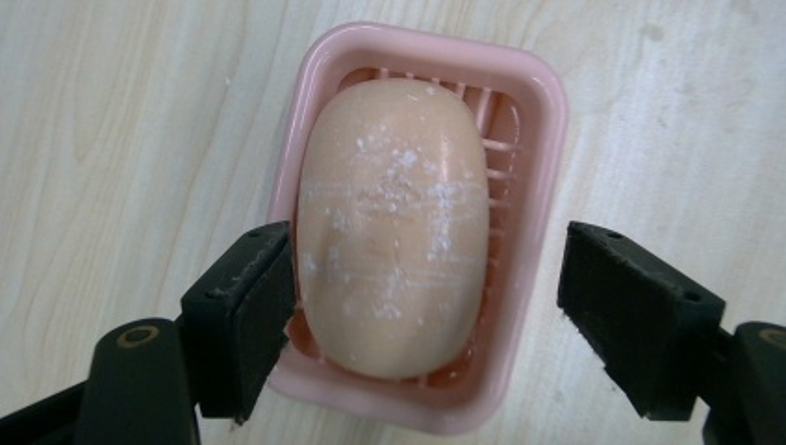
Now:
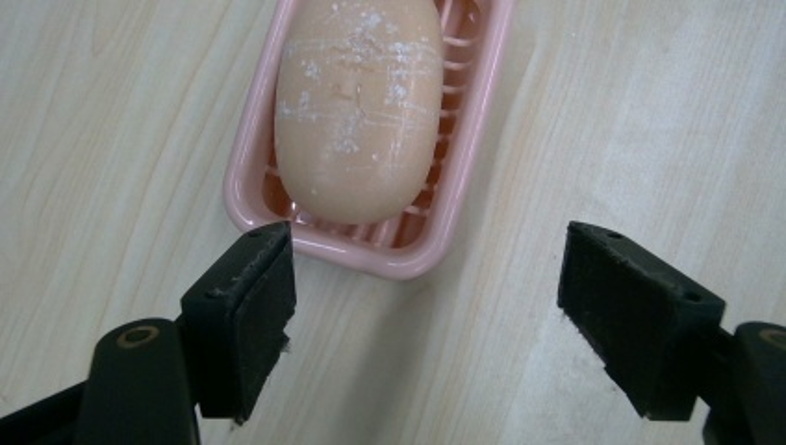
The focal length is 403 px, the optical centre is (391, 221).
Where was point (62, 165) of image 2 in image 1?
[60, 287]
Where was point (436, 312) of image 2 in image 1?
[484, 430]
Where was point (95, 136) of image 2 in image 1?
[92, 253]
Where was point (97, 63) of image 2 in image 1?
[83, 170]
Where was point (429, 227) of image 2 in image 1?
[481, 377]
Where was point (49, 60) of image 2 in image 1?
[29, 169]
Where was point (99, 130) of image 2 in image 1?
[95, 246]
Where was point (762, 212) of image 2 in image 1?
out of view
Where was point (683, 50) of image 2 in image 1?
[751, 127]
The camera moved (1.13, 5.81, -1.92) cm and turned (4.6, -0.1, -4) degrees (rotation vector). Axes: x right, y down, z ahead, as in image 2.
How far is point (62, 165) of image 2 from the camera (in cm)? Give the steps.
Same point in image 1: (60, 287)
Lens distortion: small
Without the rotation = (60, 287) rotated by (-4.6, 0.1, 4) degrees = (51, 297)
Parallax in y = 297 - 165 = 132 px
Pixels from centre = 297 - 221 = 76 px
Depth = (focal length · move down - pixels from centre · move ahead) / parallax = (403 · 5.81 - 76 · (-1.92)) / 132 = (2341.43 - (-145.92)) / 132 = 2487.35 / 132 = 18.8 cm
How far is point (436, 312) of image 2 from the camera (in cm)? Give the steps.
Same point in image 1: (484, 430)
Lens distortion: small
Without the rotation = (484, 430) rotated by (-4.6, 0.1, 4) degrees = (473, 479)
Parallax in y = 479 - 312 = 167 px
Pixels from centre = 479 - 221 = 258 px
Depth = (focal length · move down - pixels from centre · move ahead) / parallax = (403 · 5.81 - 258 · (-1.92)) / 167 = (2341.43 - (-495.36)) / 167 = 2836.79 / 167 = 17.0 cm
